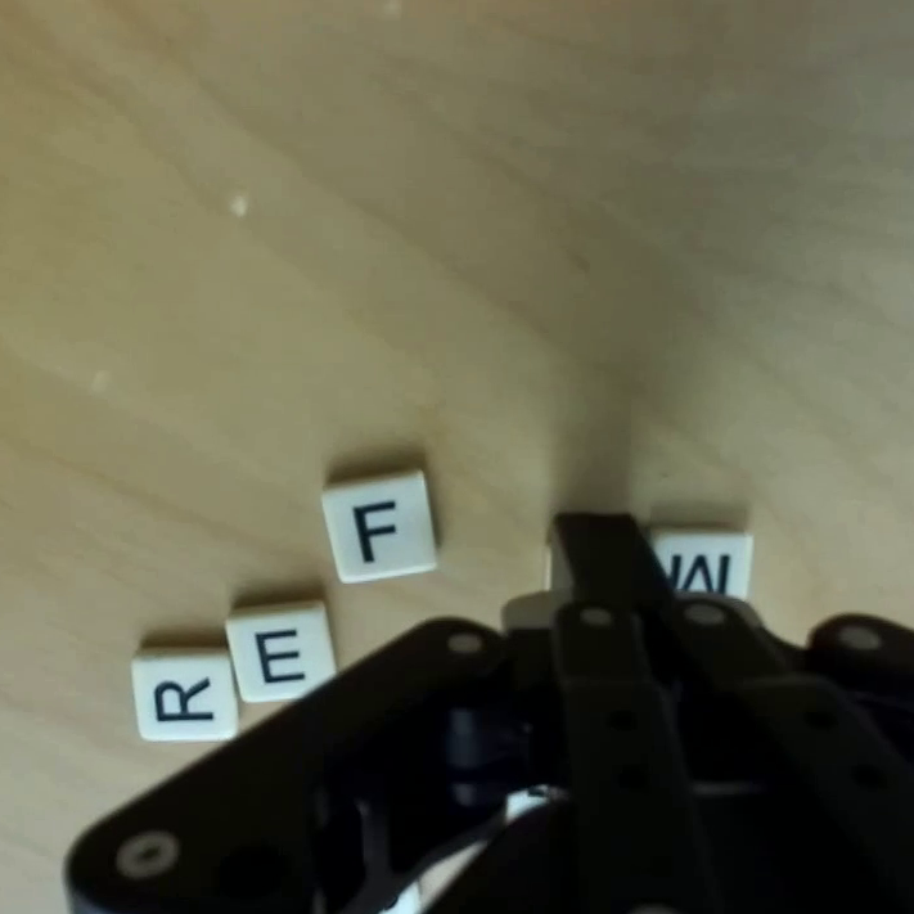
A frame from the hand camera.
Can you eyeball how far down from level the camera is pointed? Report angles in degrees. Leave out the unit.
71
